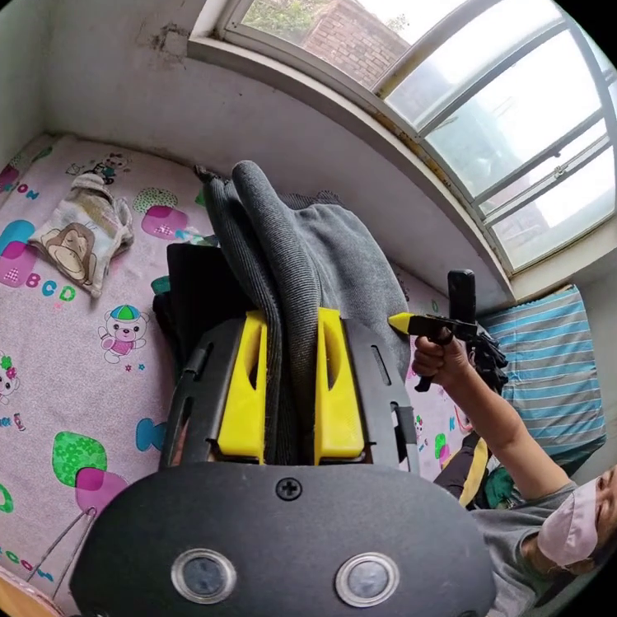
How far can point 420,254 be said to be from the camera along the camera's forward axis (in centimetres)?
110.2

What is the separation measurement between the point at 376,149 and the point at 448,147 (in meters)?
0.48

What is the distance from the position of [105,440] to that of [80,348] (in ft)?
0.66

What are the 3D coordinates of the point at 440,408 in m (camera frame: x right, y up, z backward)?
(0.677, -0.490, -1.006)

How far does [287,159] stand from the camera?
67.9cm

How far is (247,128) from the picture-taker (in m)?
0.57

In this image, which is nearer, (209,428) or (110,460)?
(209,428)

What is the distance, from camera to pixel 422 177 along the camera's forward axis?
2.308 feet

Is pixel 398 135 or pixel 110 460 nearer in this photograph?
pixel 110 460

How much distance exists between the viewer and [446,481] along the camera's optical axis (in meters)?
0.76

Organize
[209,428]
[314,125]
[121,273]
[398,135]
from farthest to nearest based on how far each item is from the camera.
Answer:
[398,135] > [314,125] > [121,273] > [209,428]

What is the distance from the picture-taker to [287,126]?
1.872 feet

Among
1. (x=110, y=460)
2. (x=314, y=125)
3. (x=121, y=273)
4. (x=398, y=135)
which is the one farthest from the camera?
(x=398, y=135)

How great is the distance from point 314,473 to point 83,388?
0.54 meters

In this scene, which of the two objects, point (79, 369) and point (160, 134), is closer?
point (79, 369)

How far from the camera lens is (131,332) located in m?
0.41

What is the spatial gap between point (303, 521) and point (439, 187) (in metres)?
1.04

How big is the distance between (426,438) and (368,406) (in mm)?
1090

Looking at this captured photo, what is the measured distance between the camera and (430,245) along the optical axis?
1.03 m

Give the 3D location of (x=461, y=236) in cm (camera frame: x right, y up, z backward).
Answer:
(73.4, 34.0, -94.5)

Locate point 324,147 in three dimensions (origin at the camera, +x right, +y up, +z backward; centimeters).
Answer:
(6.5, 51.1, -63.6)

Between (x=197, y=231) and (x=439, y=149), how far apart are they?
1043mm

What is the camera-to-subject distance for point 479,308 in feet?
5.17
